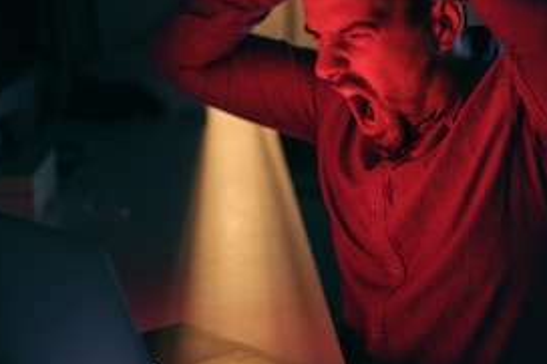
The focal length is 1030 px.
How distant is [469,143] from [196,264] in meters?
0.56

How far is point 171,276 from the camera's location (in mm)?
1715

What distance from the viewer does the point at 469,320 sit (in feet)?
4.71

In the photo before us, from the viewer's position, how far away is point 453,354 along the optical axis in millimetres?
1449

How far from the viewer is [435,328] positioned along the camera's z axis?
1.46m

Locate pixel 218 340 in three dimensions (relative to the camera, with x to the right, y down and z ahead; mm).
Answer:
(-71, 205, 1362)

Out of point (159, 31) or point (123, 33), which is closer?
point (159, 31)

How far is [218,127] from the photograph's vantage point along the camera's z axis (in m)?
3.23

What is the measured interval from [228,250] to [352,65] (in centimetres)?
51

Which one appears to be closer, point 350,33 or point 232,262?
point 350,33

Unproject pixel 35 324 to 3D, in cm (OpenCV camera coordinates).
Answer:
(-26, 15, 113)

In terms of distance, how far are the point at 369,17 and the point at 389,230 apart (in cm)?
32

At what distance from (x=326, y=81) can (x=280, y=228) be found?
479 millimetres

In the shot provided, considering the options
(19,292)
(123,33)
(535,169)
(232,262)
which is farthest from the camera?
(123,33)

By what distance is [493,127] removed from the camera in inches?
55.8

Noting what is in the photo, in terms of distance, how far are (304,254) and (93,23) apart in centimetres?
154

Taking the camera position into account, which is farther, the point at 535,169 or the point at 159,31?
the point at 159,31

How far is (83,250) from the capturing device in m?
0.97

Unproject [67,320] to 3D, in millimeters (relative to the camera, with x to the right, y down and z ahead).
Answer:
(-206, 138, 1054)

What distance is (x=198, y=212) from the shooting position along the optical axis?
216cm

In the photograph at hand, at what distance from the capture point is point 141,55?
11.6 feet

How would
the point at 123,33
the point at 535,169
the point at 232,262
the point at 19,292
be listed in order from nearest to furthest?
the point at 19,292 → the point at 535,169 → the point at 232,262 → the point at 123,33

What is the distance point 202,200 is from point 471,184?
939 millimetres
